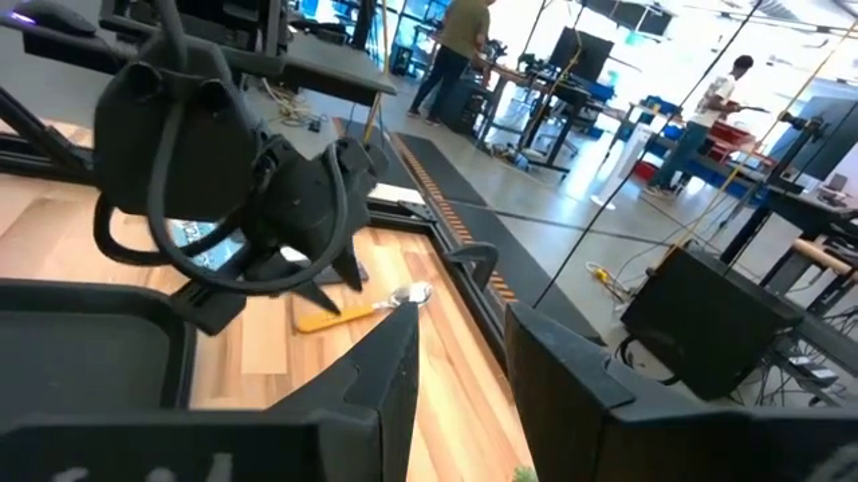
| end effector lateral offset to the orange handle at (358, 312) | left: 9 cm |
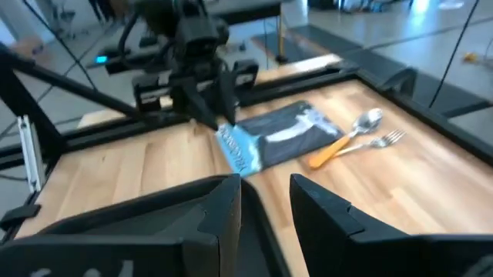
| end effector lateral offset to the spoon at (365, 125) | right: 21 cm |
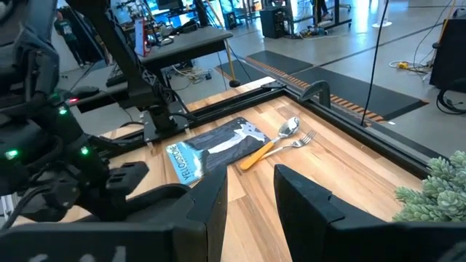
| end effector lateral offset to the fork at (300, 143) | right: 14 cm |
